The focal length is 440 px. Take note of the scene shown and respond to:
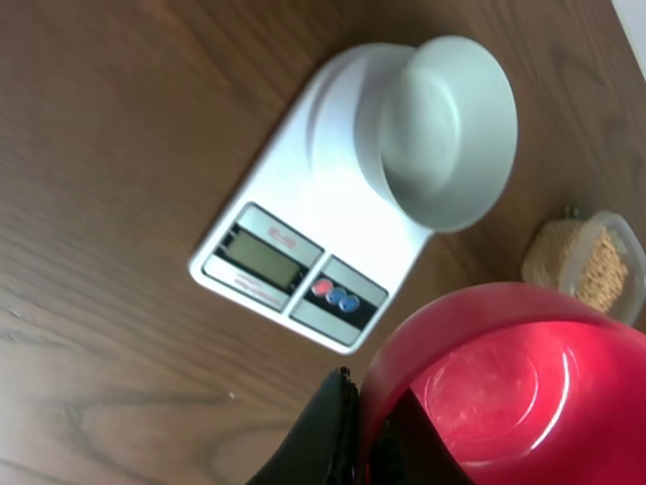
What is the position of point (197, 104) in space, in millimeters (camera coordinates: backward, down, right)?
(-276, -85, -76)

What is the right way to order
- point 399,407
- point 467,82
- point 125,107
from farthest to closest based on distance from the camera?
point 467,82
point 125,107
point 399,407

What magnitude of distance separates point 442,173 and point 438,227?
0.064m

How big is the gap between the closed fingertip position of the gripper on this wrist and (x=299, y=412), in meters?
0.289

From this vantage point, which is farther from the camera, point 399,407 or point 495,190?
point 495,190

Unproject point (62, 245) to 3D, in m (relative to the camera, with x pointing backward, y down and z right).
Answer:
(-0.260, 0.002, -0.145)

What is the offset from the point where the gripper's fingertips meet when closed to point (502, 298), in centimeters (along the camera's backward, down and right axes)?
(1.1, -2.3, 2.7)

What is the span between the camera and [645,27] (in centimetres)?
45.4

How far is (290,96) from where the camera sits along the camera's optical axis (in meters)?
0.302

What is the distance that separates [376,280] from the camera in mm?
343

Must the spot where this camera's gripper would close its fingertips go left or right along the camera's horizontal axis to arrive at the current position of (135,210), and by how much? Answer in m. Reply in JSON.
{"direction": "left", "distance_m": 0.120}

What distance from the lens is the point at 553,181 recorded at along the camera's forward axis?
46.5 cm

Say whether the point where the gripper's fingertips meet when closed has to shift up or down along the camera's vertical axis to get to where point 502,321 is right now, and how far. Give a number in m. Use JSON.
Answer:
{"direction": "up", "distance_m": 0.020}

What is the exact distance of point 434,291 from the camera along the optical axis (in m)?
0.408

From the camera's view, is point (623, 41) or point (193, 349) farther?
point (623, 41)

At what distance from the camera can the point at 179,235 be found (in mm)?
288

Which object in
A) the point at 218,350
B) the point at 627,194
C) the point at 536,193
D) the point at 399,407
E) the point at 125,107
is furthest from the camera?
the point at 627,194

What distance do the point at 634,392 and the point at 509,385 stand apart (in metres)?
0.028

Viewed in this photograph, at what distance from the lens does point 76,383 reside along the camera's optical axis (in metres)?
0.279

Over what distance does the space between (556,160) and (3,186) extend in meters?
0.481

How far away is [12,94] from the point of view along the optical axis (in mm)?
236

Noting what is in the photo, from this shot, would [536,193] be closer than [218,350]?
No

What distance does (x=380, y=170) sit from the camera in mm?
256

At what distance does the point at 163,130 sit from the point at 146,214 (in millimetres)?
52

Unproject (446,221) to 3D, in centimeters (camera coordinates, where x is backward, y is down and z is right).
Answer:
(-29.0, -1.4, 8.4)

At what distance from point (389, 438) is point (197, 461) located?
30.8cm
